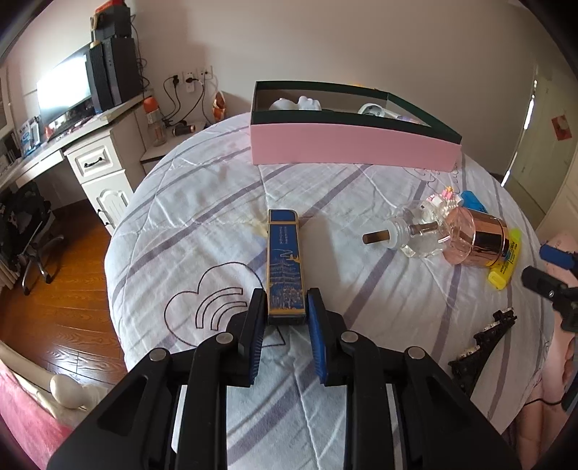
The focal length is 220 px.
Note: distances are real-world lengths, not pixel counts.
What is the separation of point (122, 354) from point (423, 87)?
2.389 metres

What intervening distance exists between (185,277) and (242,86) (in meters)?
1.294

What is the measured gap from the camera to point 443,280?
13.0 centimetres

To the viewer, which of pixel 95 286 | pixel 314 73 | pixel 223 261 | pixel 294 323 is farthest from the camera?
pixel 314 73

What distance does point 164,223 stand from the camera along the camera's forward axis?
16.2 cm

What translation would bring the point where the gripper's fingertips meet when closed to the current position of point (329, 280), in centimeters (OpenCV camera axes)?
(2.8, -0.9, 0.2)

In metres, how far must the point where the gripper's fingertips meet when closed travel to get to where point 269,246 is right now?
0.031

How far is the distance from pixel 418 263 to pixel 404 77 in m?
1.622

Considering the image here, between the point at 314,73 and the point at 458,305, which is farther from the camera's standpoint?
the point at 314,73

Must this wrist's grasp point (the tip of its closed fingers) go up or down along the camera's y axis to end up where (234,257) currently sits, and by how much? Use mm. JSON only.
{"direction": "up", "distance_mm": 22}

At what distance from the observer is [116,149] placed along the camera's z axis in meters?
0.667

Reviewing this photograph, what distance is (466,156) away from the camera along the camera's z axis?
0.982 feet

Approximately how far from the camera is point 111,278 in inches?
5.15

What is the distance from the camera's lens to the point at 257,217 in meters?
0.170

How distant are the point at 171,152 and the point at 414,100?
1.703m

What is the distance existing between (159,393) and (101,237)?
61.27 inches

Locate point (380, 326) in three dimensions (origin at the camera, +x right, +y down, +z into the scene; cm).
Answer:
(5.5, 5.0, 11.1)

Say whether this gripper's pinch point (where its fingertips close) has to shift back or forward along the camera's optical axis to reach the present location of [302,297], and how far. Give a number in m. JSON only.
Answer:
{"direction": "back", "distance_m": 0.020}

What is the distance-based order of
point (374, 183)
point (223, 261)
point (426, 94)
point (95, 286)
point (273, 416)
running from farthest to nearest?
1. point (426, 94)
2. point (95, 286)
3. point (374, 183)
4. point (223, 261)
5. point (273, 416)

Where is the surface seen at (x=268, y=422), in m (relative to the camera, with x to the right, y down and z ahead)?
(-0.007, 0.086, 0.077)

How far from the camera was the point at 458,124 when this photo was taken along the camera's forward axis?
4.341ft

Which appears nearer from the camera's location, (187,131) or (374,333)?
(374,333)

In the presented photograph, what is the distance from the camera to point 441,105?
3.966ft

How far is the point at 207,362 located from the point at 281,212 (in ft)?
0.374

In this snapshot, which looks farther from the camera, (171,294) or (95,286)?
(95,286)

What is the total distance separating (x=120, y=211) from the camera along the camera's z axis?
2.889 ft

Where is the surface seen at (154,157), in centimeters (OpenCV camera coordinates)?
(-61.5, -38.4, 88.4)
